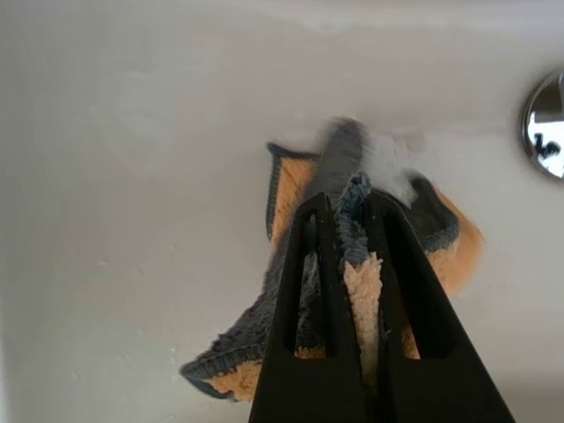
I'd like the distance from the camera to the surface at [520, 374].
289 mm
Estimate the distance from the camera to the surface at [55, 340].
302 mm
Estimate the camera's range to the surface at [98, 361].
309 mm
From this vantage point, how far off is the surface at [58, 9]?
291 mm
